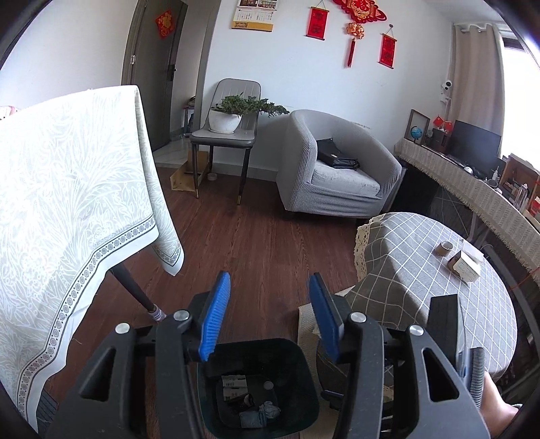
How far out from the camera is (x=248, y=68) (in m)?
1.25

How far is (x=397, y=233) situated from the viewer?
1.184 ft

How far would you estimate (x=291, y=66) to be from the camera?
4.029 feet

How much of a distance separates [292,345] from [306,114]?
1.41 meters

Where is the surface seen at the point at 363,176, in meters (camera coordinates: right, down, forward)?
(0.602, -0.295, 1.190)

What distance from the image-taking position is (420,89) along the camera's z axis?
1.17 meters

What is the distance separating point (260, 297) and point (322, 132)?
1.22 m

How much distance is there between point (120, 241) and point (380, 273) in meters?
0.43

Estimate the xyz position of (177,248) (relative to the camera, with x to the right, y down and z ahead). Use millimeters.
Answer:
(-215, 59, 454)

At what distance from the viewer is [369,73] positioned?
119.4cm

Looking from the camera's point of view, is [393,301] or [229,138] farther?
[229,138]

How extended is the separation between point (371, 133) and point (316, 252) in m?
1.17

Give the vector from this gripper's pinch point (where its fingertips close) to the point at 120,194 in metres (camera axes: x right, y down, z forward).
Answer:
(-0.232, -0.081, 0.133)

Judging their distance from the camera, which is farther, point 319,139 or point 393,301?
point 319,139

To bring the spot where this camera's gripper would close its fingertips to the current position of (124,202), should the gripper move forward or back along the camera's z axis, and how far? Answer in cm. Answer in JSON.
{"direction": "forward", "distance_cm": 14.3}

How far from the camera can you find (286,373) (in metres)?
0.44

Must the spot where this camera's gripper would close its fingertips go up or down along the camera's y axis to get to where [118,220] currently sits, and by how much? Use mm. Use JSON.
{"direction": "up", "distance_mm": 40}

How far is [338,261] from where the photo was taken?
105.2 cm

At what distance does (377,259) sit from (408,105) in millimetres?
1784

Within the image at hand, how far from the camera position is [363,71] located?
1.20m

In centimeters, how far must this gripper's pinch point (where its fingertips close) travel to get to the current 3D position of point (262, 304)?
70.6

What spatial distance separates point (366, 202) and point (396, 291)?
1049 millimetres

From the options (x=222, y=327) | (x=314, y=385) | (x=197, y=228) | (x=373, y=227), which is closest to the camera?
(x=314, y=385)

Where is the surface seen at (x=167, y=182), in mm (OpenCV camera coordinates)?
(-802, -328, 1485)

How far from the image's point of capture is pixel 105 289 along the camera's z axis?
2.112 ft

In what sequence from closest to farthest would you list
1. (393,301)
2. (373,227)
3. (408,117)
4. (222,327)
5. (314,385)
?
(393,301)
(314,385)
(373,227)
(222,327)
(408,117)

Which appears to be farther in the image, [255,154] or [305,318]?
[255,154]
